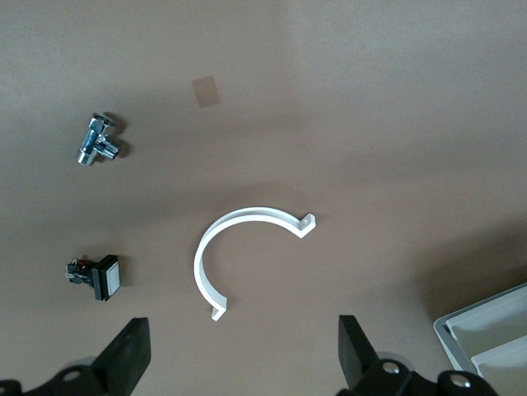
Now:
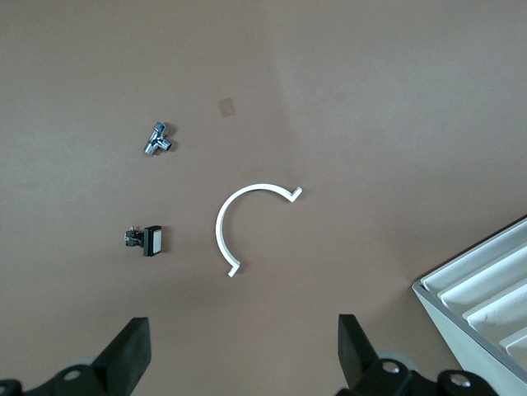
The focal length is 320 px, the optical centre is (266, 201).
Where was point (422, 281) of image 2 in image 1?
[446, 321]
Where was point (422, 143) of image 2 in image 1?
[491, 158]
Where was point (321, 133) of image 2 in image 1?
[351, 138]
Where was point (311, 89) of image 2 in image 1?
[344, 68]
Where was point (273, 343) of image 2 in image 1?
[266, 376]
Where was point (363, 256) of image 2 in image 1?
[383, 293]
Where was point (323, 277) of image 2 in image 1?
[330, 314]
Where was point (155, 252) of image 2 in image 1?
[111, 294]
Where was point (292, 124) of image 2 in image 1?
[309, 123]
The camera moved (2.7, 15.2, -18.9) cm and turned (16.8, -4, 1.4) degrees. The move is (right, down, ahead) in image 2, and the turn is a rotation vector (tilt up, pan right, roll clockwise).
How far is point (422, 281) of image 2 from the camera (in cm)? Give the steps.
Same point in image 1: (446, 321)
Lens distortion: small
Without the rotation = (446, 321) rotated by (-16.8, 4, -1.4) degrees = (518, 449)
Disparity in y = 449 − 281 = 168 px
Pixels from centre = 449 − 201 = 248 px
Depth = (focal length × move down − pixels from centre × move ahead) ÷ disparity = (320 × 15.2 − 248 × (-18.9)) ÷ 168 = (4864 − (-4687.2)) ÷ 168 = 9551.2 ÷ 168 = 56.9 cm
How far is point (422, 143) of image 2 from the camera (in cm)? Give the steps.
Same point in image 1: (491, 158)
Lens distortion: small
Without the rotation = (491, 158) rotated by (-16.8, 4, -1.4) degrees = (526, 247)
Disparity in x = 526 − 422 = 104 px
Pixels from centre = 526 − 266 = 260 px
Depth = (focal length × move right − pixels from centre × move ahead) ÷ disparity = (320 × 2.7 − 260 × (-18.9)) ÷ 104 = (864 − (-4914)) ÷ 104 = 5778 ÷ 104 = 55.6 cm
